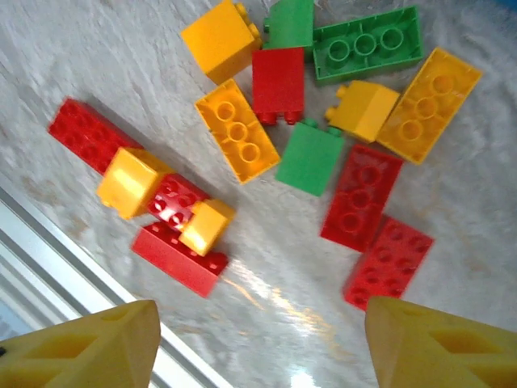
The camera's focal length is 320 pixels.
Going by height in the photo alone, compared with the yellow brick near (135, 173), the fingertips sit lower.
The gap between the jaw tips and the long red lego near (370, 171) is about 0.137 m.
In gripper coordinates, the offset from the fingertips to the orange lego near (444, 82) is 0.112 m to the right, 0.052 m up and 0.131 m forward.
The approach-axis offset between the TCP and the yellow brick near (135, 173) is 0.129 m.
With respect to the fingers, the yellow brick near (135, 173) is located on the left.
